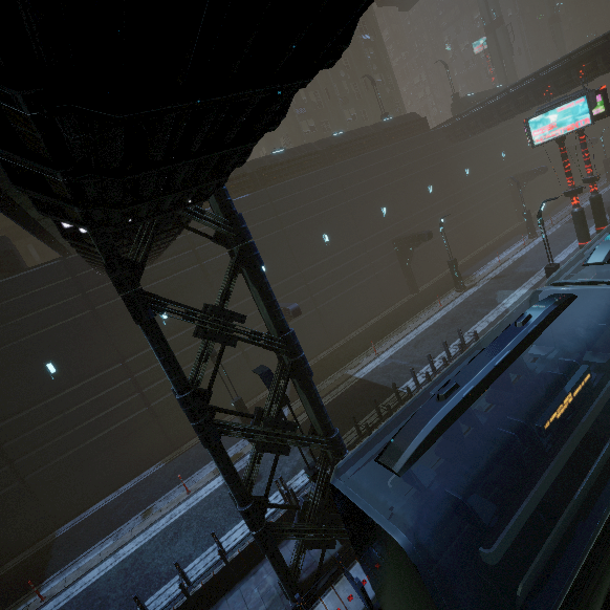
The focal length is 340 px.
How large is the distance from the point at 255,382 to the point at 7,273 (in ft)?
46.0

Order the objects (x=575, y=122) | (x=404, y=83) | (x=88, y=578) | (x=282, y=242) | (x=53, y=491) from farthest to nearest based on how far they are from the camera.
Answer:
1. (x=404, y=83)
2. (x=282, y=242)
3. (x=53, y=491)
4. (x=575, y=122)
5. (x=88, y=578)

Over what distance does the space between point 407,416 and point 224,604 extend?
27.7ft

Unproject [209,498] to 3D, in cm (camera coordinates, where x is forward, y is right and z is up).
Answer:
(1450, -404, -812)

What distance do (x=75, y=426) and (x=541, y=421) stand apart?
1995 centimetres

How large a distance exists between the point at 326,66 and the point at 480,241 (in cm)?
3476

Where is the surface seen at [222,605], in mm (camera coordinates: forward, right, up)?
(9915, -2342, -8547)

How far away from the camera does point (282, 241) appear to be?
22475 mm

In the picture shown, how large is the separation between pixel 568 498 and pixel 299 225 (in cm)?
1939

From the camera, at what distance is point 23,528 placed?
651 inches

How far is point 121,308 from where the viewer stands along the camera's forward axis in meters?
18.0

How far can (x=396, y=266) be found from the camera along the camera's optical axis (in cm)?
2734

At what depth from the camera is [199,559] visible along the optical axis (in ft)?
38.6

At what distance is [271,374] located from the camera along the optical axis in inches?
372

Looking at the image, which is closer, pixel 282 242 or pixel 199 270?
pixel 199 270

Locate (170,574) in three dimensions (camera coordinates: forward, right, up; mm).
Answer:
(11665, -4520, -9047)

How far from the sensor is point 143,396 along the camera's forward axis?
749 inches

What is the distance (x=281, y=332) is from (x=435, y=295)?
67.3ft

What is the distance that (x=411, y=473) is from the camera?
6290mm

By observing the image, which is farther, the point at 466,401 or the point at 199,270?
the point at 199,270

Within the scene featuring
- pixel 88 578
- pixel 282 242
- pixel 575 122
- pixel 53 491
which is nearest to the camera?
pixel 88 578

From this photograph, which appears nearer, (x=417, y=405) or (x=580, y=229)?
(x=417, y=405)

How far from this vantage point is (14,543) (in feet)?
53.7
